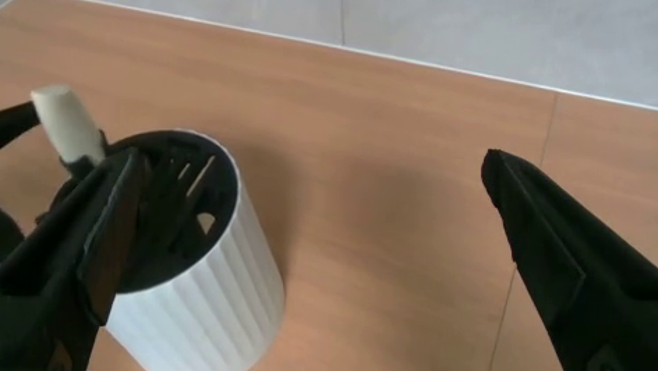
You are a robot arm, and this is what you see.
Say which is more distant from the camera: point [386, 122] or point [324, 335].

Point [386, 122]

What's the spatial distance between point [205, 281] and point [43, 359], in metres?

0.230 m

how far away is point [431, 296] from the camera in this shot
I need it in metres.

0.462 m

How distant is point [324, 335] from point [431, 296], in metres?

0.112 m

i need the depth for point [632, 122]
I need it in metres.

0.589 m

